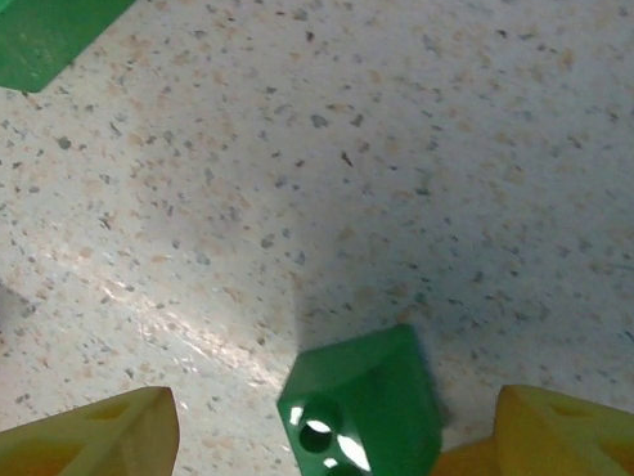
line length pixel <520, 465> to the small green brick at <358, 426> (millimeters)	34
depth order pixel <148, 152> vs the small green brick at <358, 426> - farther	pixel <148, 152>
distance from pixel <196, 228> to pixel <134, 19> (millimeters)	57
